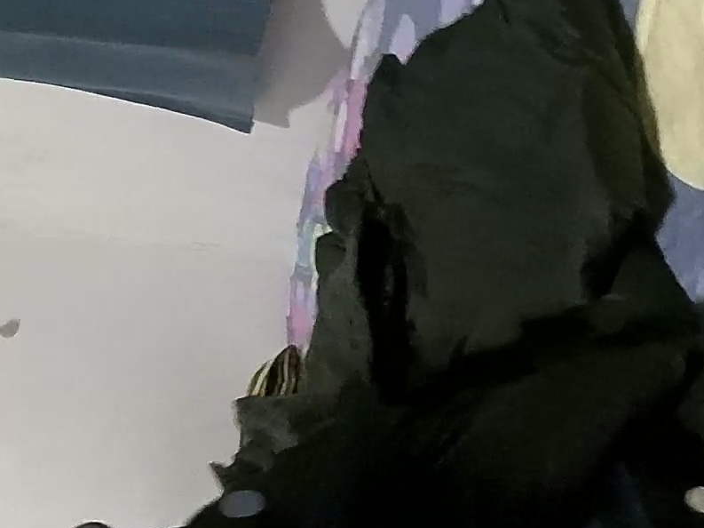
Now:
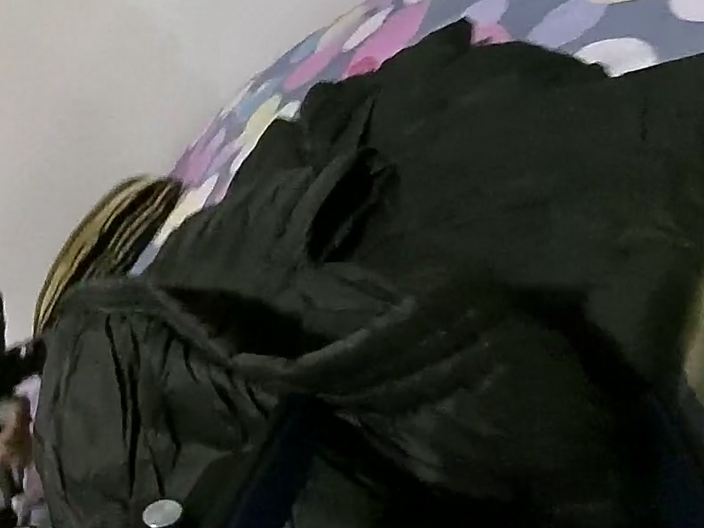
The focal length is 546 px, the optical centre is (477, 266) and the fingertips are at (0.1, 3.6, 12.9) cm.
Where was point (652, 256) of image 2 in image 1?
[570, 105]
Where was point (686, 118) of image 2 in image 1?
out of view
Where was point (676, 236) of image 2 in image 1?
[573, 74]
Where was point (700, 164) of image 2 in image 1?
[561, 6]
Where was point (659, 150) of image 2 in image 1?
[522, 22]
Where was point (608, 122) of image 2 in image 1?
[489, 37]
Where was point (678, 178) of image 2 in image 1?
[547, 29]
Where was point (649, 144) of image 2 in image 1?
[514, 24]
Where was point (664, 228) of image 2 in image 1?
[562, 75]
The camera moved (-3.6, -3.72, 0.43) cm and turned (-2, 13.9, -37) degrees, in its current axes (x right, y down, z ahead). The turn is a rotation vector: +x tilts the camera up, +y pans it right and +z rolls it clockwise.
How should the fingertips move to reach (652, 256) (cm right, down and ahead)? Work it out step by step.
In image 1: (570, 105)
Lens distortion: small
With the camera's turn undone = (570, 105) rotated by (2, -13.9, 37) degrees = (528, 137)
Disparity in x = 528 - 652 = -124 px
Pixels from centre = 528 - 477 = 51 px
Depth = (focal length · move right - pixels from centre · move ahead) / disparity = (546 · (-3.6) - 51 · 0.43) / (-124) = (-1965.6 - 21.93) / (-124) = -1987.53 / (-124) = 16.0 cm
Right of the camera ≈ 5.3 cm
Down from the camera ≈ -0.3 cm
From the fingertips = (right, down, depth) - fingertips = (5.3, -0.3, 16.0) - (0.1, 3.6, 12.9) = (5.2, -3.9, 3.1) cm
Between the fingers? no
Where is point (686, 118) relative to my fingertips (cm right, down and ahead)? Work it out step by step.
In image 1: out of view, so can't triangulate
Depth ≈ 18.8 cm
Right of the camera ≈ 7.8 cm
Down from the camera ≈ -5.5 cm
From the fingertips = (right, down, depth) - fingertips = (7.8, -5.5, 18.8) - (0.1, 3.6, 12.9) = (7.7, -9.1, 5.9) cm
Between the fingers? no
